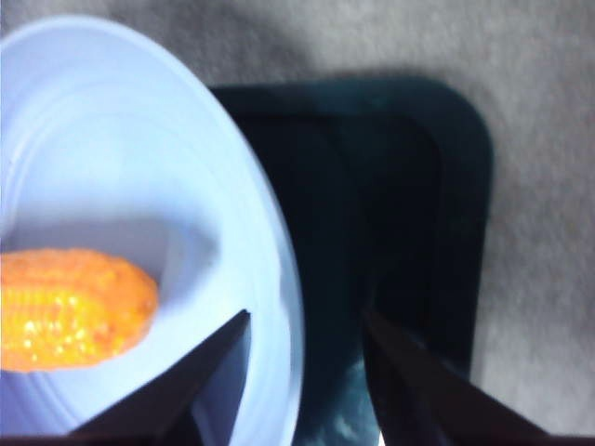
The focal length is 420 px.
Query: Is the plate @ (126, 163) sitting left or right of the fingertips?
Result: Left.
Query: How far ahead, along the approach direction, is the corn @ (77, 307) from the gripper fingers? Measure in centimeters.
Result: 1.4 cm.
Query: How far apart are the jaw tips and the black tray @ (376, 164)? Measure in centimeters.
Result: 5.2 cm.
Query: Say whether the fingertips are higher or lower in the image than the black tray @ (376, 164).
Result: Lower.
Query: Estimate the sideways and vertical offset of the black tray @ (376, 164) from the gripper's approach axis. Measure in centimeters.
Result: 2.1 cm to the right, then 4.2 cm up.
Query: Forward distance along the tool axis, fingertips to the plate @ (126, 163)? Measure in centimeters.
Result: 6.3 cm.
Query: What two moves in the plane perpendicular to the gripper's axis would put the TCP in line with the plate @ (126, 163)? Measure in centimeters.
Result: 7.3 cm to the left, then 3.3 cm up.
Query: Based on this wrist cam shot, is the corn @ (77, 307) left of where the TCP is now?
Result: Yes.
